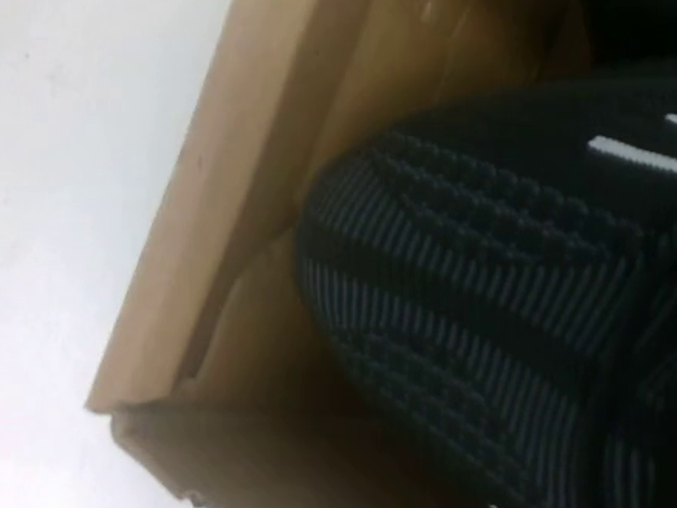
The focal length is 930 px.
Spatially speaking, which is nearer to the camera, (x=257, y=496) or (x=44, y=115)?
(x=257, y=496)

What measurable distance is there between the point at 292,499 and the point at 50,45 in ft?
1.123

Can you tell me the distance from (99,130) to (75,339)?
0.321 ft

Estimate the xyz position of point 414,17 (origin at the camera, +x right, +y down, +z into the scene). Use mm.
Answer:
(20, -63, 249)

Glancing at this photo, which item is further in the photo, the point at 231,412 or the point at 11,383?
the point at 11,383

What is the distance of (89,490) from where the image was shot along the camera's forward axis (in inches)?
15.79

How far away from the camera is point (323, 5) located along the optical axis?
0.224m

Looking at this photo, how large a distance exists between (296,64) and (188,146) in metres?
0.034

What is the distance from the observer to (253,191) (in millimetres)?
224

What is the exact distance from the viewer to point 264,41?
216mm

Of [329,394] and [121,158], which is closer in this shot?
[329,394]

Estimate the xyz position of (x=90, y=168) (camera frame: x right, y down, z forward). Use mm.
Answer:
(-115, -40, 442)

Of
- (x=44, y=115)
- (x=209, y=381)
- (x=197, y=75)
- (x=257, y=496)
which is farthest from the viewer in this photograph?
(x=44, y=115)

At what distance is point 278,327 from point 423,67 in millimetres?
83

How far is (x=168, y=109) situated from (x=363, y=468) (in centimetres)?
23.0

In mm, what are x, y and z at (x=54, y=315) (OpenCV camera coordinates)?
(-130, 28, 437)

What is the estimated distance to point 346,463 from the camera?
0.236m

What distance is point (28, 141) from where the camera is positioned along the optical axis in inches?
18.73

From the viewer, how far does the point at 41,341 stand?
0.440m

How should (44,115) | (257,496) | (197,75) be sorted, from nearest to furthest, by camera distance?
(257,496) < (197,75) < (44,115)

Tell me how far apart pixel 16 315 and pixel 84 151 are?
0.085 metres

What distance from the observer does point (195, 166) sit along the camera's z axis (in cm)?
21.5

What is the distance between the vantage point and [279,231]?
23.6 cm
